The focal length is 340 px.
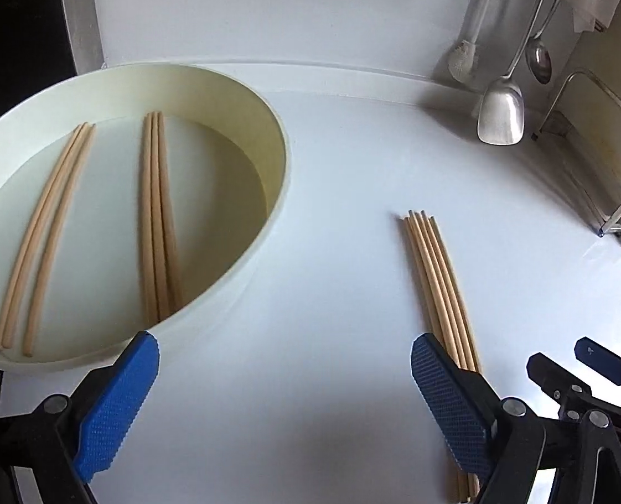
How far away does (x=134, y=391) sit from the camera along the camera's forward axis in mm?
85

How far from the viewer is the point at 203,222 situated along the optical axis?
0.230 metres

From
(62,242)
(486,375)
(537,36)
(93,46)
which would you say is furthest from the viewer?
(537,36)

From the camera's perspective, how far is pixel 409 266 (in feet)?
0.888

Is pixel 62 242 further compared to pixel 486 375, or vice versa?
pixel 486 375

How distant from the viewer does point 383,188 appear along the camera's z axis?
320 millimetres

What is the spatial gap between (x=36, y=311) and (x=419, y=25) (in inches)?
19.55

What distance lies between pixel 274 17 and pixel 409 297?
33.8cm

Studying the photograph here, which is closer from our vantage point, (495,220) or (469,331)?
(469,331)

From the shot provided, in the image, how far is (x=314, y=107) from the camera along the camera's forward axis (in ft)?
1.273

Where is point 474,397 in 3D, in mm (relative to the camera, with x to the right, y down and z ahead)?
(44, 38, 76)

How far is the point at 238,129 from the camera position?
0.272 meters

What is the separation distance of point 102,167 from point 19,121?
110 mm

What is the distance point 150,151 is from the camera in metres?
0.258

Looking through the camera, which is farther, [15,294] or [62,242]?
[62,242]

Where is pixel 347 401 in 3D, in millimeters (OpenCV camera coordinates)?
(25, 95, 201)

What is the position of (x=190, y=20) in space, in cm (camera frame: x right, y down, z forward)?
(-13.5, -27.0, 30.9)

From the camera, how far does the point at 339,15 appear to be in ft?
1.097

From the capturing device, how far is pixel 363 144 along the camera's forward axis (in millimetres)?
358

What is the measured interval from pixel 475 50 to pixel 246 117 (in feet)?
1.122

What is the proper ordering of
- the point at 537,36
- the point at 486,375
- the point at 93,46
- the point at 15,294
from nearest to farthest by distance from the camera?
1. the point at 15,294
2. the point at 486,375
3. the point at 93,46
4. the point at 537,36

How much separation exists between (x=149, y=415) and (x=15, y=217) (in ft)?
0.641

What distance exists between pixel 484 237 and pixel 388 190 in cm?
10.9
